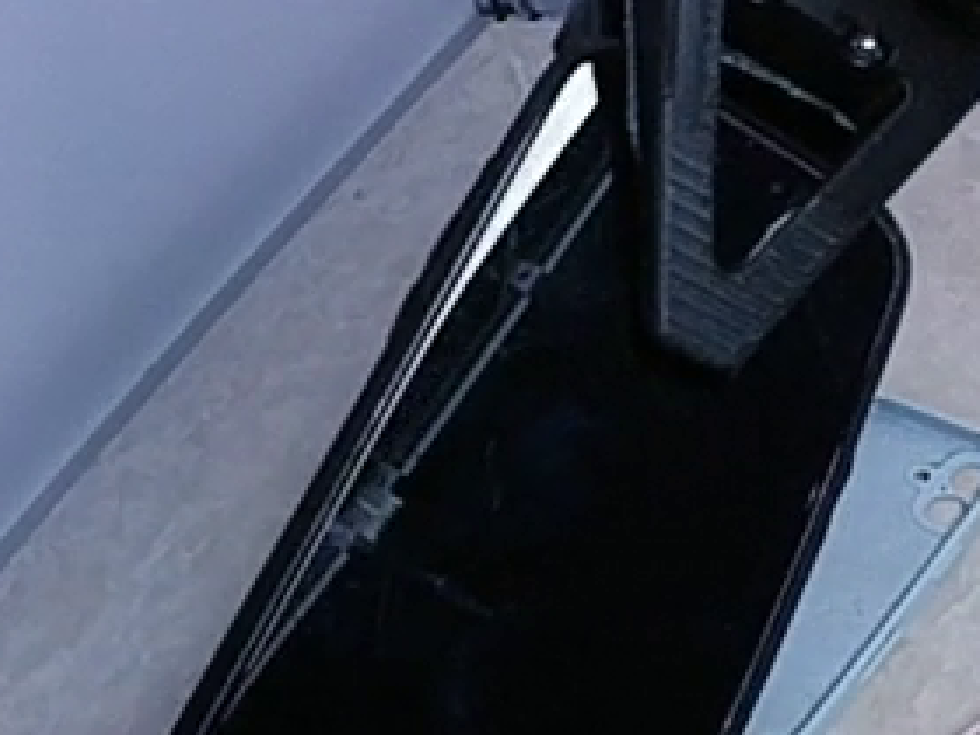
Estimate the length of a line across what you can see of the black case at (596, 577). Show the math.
Actual size ≈ 7.4 cm
Edge pixels: (334, 444), (768, 664)
Size in the image = sqrt((768 - 334)^2 + (664 - 444)^2) = 487 px
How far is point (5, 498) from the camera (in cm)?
64.1
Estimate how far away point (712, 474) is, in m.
0.187
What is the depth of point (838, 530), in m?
0.419
